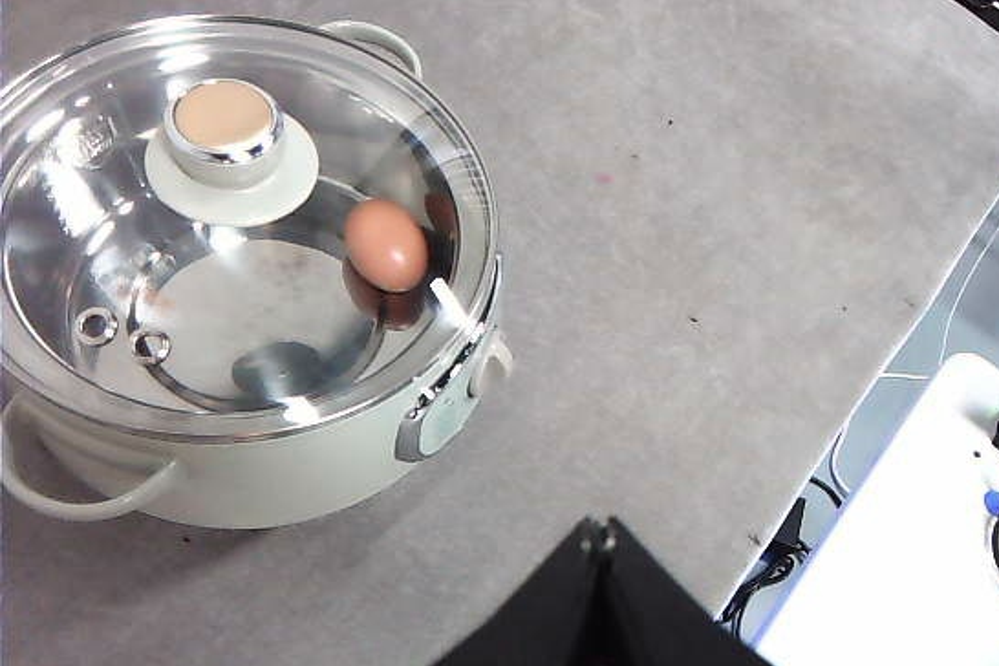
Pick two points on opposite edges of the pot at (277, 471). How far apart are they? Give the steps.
Physical span ≈ 25.7 cm
Edges: (256, 19), (256, 529)
Apparent span = 529 - 19 = 510 px
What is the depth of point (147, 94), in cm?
41.1
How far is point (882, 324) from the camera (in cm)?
62.2
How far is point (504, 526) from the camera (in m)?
0.490
